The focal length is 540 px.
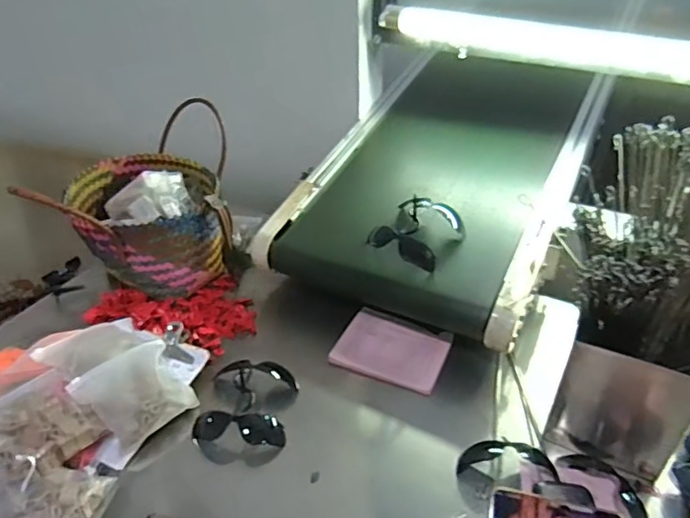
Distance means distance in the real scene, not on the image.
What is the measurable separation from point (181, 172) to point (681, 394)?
90.5 cm

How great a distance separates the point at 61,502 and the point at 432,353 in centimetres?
56.5

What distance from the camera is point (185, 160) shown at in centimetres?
103.2

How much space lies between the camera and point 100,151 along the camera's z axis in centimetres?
192.2

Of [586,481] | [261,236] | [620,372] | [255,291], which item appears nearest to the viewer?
[586,481]

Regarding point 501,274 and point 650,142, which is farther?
point 501,274

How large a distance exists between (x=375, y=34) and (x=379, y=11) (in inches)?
1.82

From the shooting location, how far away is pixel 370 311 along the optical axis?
3.189 ft

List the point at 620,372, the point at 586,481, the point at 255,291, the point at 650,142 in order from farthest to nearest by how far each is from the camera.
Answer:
1. the point at 255,291
2. the point at 620,372
3. the point at 586,481
4. the point at 650,142

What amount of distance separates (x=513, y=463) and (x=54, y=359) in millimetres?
678

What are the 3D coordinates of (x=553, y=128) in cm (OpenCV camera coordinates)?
(48.6, -30.4, 125.5)

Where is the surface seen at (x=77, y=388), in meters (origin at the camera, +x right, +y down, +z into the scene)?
(-0.381, 0.185, 0.777)

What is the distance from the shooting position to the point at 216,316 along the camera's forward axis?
98.4 centimetres

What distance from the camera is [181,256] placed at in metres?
0.97

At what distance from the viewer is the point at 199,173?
3.374 ft

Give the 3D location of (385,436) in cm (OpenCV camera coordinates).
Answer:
(5.9, 26.1, 79.2)

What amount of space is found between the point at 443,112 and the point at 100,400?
3.013ft

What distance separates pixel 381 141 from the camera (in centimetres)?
121.7

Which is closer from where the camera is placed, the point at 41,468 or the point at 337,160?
the point at 41,468

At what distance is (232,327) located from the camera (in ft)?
3.17

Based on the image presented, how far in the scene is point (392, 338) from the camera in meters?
0.93

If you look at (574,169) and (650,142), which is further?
(574,169)

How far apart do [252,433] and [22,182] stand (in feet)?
4.80
